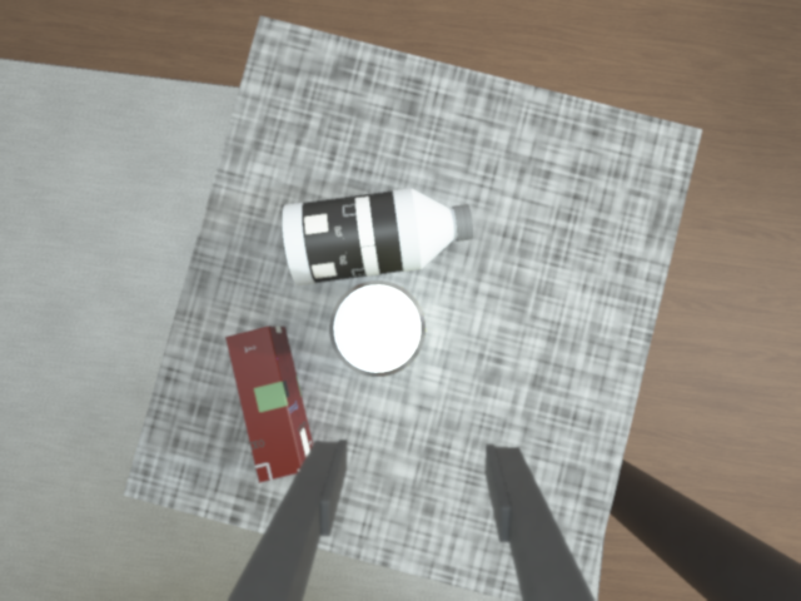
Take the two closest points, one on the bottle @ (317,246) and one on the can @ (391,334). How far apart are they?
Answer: About 1.2 centimetres.
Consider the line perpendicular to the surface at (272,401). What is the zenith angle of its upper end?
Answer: About 0°.
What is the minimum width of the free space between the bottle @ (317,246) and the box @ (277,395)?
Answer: About 3.8 centimetres.
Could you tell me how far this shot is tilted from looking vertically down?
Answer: About 3°.
